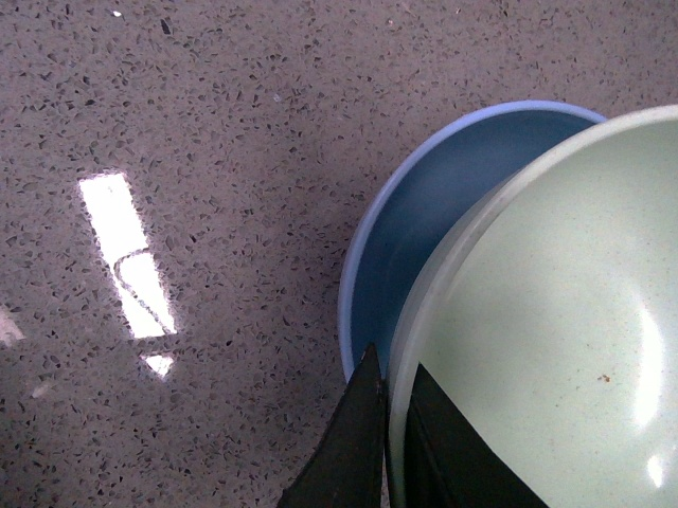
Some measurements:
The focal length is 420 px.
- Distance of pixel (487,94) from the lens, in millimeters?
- 181 mm
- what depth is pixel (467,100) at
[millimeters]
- 178 mm
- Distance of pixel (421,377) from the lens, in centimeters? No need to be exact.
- 9 cm
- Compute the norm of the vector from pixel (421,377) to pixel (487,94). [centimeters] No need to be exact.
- 14 cm
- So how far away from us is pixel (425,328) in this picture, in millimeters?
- 78 mm
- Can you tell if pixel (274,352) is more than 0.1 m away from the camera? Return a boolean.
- true
